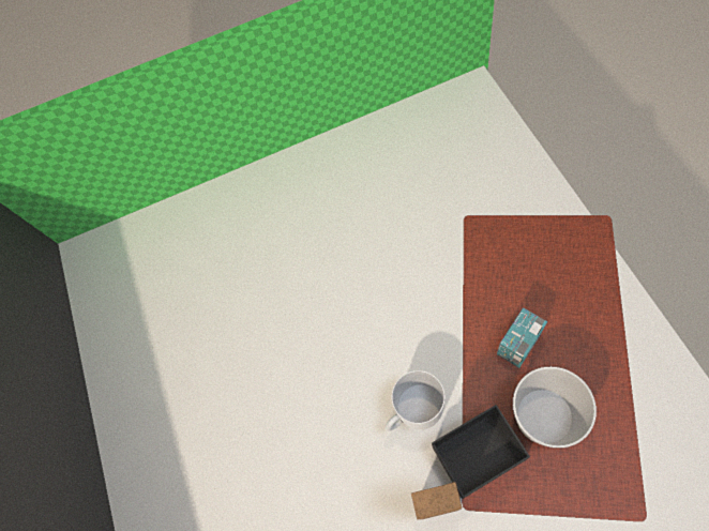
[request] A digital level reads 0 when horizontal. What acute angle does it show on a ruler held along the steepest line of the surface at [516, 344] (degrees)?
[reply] 1 deg
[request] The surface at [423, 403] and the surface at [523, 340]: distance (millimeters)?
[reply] 207 millimetres
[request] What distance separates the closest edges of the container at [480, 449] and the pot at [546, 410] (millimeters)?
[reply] 12 millimetres
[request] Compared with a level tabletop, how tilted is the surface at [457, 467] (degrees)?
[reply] 0 deg
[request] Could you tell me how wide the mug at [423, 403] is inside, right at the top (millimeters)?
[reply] 84 millimetres
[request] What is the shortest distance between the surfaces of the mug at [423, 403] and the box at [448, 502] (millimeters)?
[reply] 104 millimetres
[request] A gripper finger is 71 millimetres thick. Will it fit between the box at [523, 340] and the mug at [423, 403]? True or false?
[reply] true
